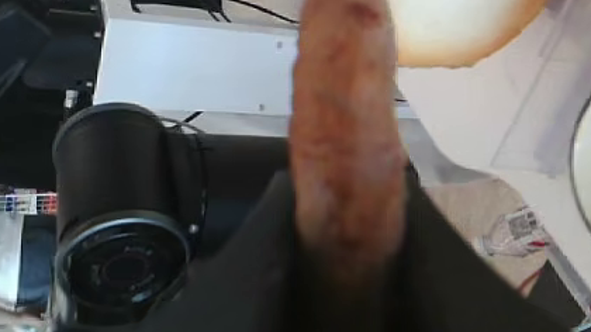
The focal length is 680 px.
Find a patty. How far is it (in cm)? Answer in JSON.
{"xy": [345, 130], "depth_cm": 9.0}
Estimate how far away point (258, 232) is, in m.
0.094
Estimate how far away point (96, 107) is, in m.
0.397
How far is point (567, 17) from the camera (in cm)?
26.7
